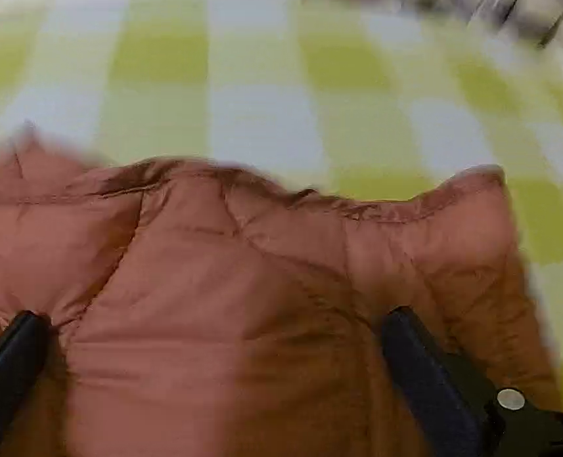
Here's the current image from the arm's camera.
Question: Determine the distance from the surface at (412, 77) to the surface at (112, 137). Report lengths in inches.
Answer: about 7.6 inches

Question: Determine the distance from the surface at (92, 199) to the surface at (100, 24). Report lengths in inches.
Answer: about 6.9 inches

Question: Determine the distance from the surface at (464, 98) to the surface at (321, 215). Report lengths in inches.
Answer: about 6.8 inches

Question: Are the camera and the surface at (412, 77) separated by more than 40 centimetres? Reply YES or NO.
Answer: NO

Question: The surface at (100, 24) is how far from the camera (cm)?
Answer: about 23.1 centimetres

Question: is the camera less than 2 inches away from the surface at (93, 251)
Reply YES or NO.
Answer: NO

